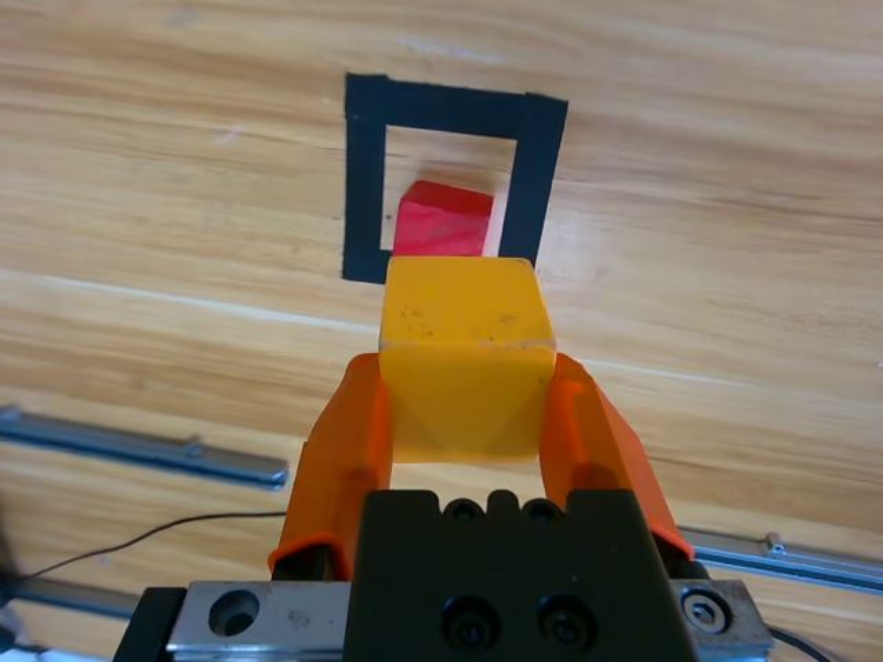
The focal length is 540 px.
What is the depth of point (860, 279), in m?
0.263
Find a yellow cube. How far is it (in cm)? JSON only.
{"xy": [467, 341], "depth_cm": 12.5}
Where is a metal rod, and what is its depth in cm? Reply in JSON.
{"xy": [182, 455], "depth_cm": 36.4}
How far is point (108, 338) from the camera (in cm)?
34.0
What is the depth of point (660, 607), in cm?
6.6
